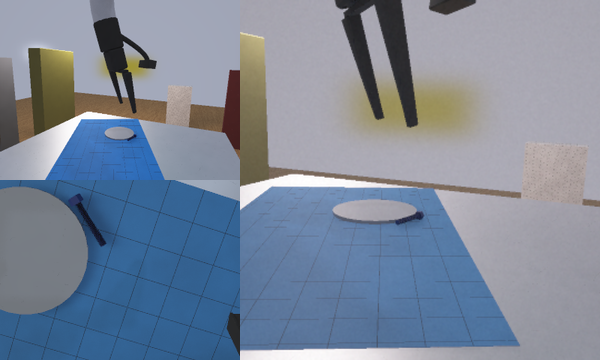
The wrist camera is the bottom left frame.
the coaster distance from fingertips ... 0.134m
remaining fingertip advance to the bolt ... 0.114m
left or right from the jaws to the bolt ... left
